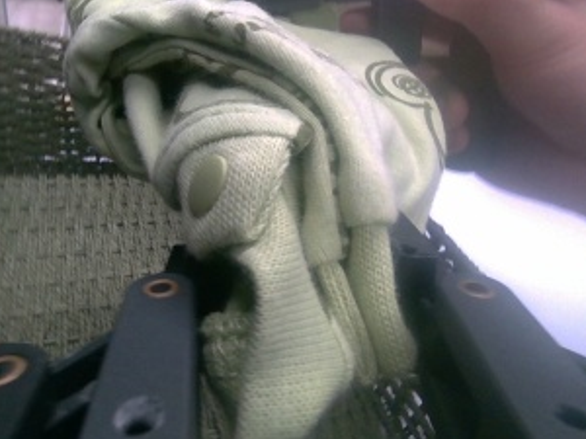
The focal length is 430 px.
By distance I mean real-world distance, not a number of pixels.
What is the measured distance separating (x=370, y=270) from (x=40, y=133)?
33.9cm

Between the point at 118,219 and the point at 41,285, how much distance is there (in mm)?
81

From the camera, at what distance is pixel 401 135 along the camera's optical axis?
103 millimetres

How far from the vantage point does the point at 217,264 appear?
80 millimetres

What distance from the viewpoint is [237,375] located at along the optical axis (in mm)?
72

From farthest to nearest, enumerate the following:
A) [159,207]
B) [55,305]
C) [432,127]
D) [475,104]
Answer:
[159,207], [55,305], [475,104], [432,127]

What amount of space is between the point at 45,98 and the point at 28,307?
163 mm

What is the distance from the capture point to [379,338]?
8.1 centimetres

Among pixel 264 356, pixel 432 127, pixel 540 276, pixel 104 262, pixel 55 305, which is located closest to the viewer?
pixel 264 356

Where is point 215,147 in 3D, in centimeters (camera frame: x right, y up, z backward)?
(-1.4, 1.3, -7.4)

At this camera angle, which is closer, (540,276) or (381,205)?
(381,205)

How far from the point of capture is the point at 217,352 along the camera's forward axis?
0.237 feet

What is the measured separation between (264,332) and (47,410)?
3.4 cm

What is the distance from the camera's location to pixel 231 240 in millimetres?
72

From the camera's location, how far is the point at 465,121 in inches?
7.75

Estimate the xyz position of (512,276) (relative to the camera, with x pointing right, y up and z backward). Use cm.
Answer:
(20.8, -5.4, -42.8)

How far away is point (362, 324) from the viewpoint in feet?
0.266

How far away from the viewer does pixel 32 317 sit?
9.88 inches

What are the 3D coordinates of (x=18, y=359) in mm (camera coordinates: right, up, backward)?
(-39, -20, -57)

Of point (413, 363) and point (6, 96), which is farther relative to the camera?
point (6, 96)

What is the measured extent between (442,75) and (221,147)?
5.63 inches

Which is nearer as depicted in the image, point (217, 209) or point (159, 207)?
point (217, 209)
